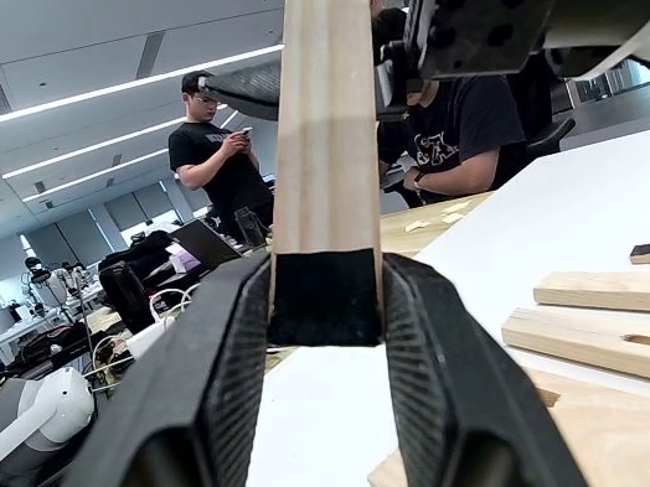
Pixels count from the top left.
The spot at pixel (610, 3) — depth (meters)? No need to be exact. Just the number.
0.11

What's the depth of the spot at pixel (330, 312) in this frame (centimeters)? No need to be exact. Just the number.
9

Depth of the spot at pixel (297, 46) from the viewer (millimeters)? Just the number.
125

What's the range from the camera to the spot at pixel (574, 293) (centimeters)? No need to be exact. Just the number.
35

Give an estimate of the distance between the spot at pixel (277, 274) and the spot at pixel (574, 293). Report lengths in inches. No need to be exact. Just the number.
14

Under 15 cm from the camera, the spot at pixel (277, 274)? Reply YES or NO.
YES

